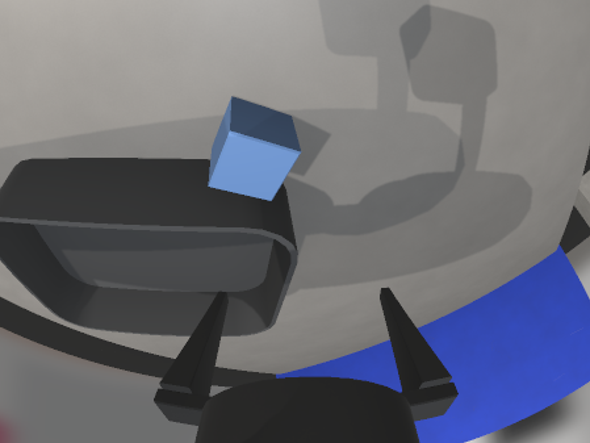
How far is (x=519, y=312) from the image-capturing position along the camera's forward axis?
414 millimetres

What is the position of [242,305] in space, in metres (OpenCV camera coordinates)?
(-0.047, 0.076, 0.259)

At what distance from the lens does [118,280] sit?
230 mm

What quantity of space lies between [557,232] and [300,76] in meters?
0.47

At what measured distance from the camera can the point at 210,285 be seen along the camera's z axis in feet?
0.83

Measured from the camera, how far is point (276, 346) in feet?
1.46

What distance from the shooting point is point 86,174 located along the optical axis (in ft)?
0.42

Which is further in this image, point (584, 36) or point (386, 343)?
point (386, 343)

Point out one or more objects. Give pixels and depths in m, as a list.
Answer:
- cube (252, 150): 0.114 m
- tray (142, 262): 0.212 m

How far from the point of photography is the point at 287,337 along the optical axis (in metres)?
0.41

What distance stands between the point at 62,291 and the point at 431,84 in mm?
314

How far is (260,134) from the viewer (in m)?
0.11

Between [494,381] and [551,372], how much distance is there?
0.11 meters

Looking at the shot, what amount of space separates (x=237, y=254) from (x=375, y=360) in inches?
18.47

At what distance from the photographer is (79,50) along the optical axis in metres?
0.09

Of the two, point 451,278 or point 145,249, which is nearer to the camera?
point 145,249

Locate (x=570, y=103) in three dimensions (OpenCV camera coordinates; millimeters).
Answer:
(217, -86, 147)
